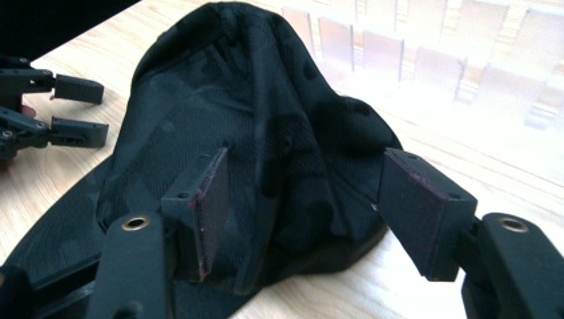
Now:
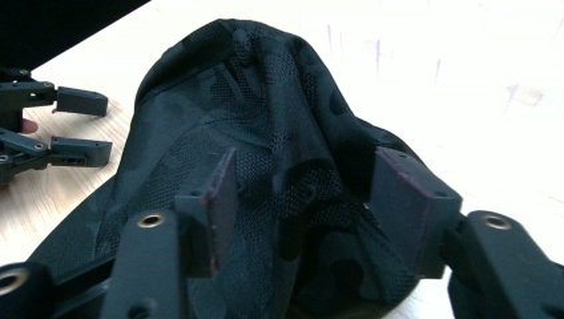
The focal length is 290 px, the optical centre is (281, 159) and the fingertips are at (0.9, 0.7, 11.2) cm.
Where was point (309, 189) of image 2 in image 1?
[286, 140]
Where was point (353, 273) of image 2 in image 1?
[324, 213]
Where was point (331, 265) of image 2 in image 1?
[306, 206]
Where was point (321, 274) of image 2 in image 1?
[297, 214]
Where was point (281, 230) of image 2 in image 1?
[262, 171]
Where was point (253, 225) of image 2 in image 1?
[239, 179]
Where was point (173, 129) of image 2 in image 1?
[167, 106]
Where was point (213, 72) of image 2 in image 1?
[204, 54]
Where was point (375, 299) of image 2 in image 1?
[344, 236]
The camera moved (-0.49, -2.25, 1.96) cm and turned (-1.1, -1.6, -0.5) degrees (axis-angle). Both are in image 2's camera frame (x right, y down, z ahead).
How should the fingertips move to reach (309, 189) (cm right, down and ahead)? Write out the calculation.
Match in image 1: (286, 140)
Lens distortion: small
Without the rotation = (286, 140) rotated by (1.1, 1.6, 0.5) degrees = (294, 134)
Disparity in y = 134 - 189 = -55 px
Pixels from centre = 134 - 159 = -25 px
Depth = (focal length · move down - pixels from centre · move ahead) / disparity = (290 · (-2.25) - (-25) · 1.96) / (-55) = (-652.5 - (-49)) / (-55) = -603.5 / (-55) = 11.0 cm
Right of the camera = (x - centre x) · depth / focal length = (309 - 281) · 11.0 / 290 = 1.1 cm
Down from the camera = (y - centre y) · depth / focal length = (189 - 159) · 11.0 / 290 = 1.1 cm
Offset = (right, down, depth) - fingertips = (1.1, 1.1, 11.0) - (0.9, 0.7, 11.2) = (0.2, 0.4, -0.2) cm
Is that point where the fingertips would close? yes
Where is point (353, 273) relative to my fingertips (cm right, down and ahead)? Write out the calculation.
Match in image 1: (324, 213)
Lens distortion: small
Without the rotation = (324, 213) rotated by (1.1, 1.6, 0.5) degrees = (332, 208)
Disparity in y = 208 - 273 = -65 px
Pixels from centre = 208 - 159 = 49 px
Depth = (focal length · move down - pixels from centre · move ahead) / disparity = (290 · (-2.25) - 49 · 1.96) / (-65) = (-652.5 - 96.04) / (-65) = -748.54 / (-65) = 11.5 cm
Right of the camera = (x - centre x) · depth / focal length = (353 - 281) · 11.5 / 290 = 2.9 cm
Down from the camera = (y - centre y) · depth / focal length = (273 - 159) · 11.5 / 290 = 4.5 cm
Offset = (right, down, depth) - fingertips = (2.9, 4.5, 11.5) - (0.9, 0.7, 11.2) = (2.0, 3.8, 0.3) cm
Is that point where the fingertips would close? no
